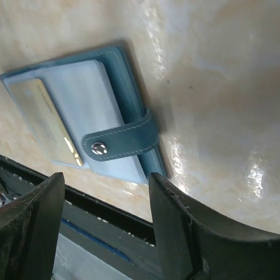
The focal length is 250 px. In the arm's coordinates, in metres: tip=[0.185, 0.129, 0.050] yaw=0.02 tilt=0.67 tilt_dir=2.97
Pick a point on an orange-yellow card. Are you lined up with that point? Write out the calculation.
Orange-yellow card: pixel (46, 122)
Going straight down, the gripper lands at: (122, 161)
Gap right in the picture ≈ -0.090 m
Gap up in the picture ≈ -0.023 m, ignoring height (the point only appears above the landing spot because of the viewpoint)
Picture right, in the arm's axes = (cos(yaw), sin(yaw)) = (cos(0.02), sin(0.02)) = (1.000, 0.020)
Picture up, in the arm's axes = (-sin(yaw), cos(yaw)) = (-0.020, 1.000)
Move = gap right × picture right + gap up × picture up = -0.090 × (1.000, 0.020) + (-0.023) × (-0.020, 1.000) = (-0.090, -0.025) m
Target = tip + move = (0.185, 0.129) + (-0.090, -0.025) = (0.095, 0.104) m
Distance to move = √((-0.090)² + (-0.025)²) = 0.093 m
Lined up (within 0.02 m)? 0.093 ≥ 0.02, so no
